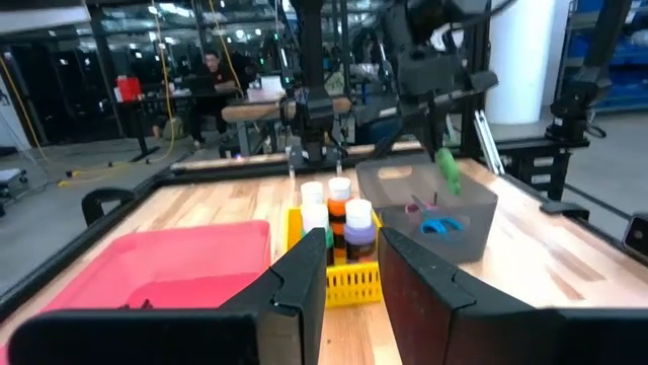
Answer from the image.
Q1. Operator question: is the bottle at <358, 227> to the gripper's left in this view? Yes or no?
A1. No.

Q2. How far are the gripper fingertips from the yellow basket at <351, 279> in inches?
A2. 9.0 in.

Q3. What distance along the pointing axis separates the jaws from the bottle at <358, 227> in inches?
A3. 8.0 in.

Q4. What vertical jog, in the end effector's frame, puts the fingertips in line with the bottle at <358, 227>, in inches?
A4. 3.9 in down.

